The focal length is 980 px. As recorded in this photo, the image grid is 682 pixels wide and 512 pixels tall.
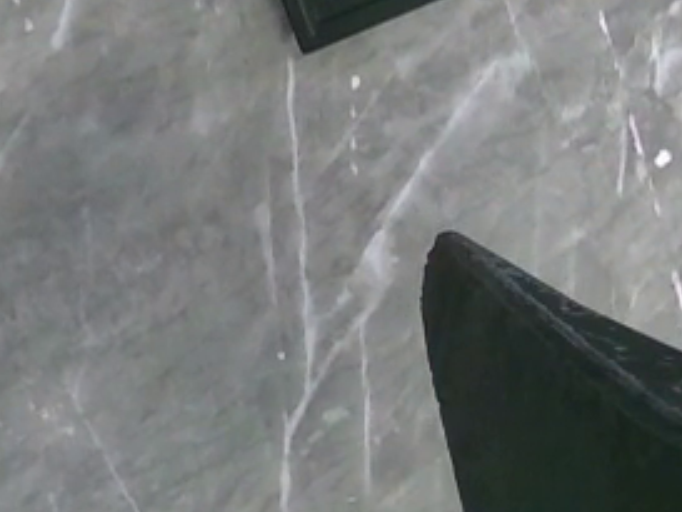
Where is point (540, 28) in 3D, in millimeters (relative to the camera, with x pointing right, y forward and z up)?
(71, 360, 82)

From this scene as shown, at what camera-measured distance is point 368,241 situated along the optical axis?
34.3cm

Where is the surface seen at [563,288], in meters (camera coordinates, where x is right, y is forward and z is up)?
(0.079, 0.377, -0.011)

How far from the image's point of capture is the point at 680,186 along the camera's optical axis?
39.2cm

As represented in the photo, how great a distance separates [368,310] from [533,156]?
0.08m

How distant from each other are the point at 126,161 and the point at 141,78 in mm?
27

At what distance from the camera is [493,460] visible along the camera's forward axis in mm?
122

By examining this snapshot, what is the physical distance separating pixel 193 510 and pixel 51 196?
115 millimetres

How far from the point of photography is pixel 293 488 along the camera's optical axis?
13.56 inches

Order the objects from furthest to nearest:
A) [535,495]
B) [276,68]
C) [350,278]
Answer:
[350,278] → [276,68] → [535,495]

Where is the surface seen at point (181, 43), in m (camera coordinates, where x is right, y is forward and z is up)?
(-0.051, 0.308, 0.068)

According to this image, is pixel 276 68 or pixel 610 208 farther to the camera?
pixel 610 208

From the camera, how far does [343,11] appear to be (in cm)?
30.7

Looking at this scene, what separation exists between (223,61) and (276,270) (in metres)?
0.07

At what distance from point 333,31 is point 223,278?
88 mm

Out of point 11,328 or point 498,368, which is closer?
point 498,368

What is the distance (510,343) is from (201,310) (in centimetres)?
21.8

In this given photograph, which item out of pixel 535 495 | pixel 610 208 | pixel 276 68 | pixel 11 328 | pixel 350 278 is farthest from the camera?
pixel 610 208

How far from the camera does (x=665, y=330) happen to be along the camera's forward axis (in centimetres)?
39.7

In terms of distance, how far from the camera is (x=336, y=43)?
0.33 metres

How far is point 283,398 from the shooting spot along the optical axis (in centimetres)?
33.9

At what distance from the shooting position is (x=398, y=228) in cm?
34.7

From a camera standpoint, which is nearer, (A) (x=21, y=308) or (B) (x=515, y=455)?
(B) (x=515, y=455)
